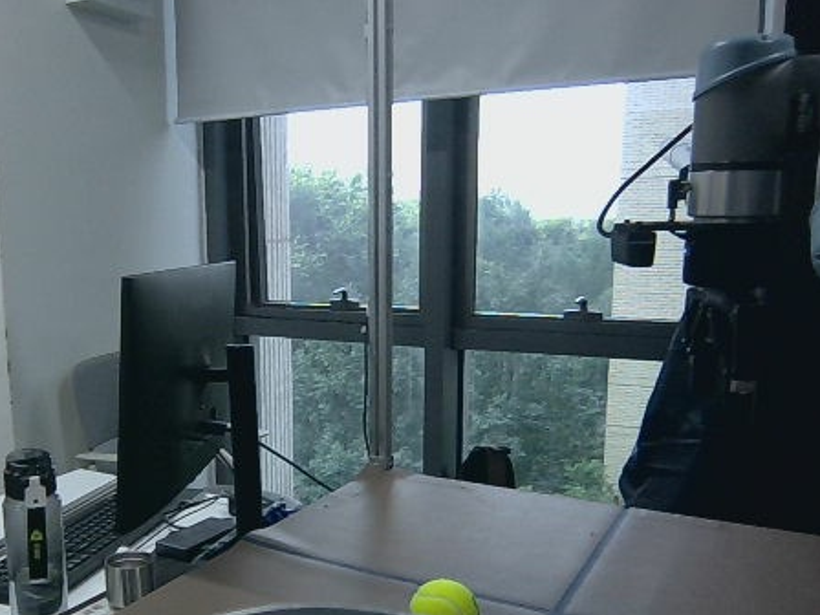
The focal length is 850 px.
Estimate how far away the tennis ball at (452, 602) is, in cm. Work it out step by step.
True span ≈ 5.9 cm
Endpoints: (415, 593), (477, 608)
Apparent span = √((477 - 415)² + (608 - 593)²) = 64 px
Distance = focal length × true span / apparent span = 850 × 5.9 / 64 = 78.4 cm
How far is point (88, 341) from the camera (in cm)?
262.5
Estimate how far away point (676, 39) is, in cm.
219.1
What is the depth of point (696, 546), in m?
1.076
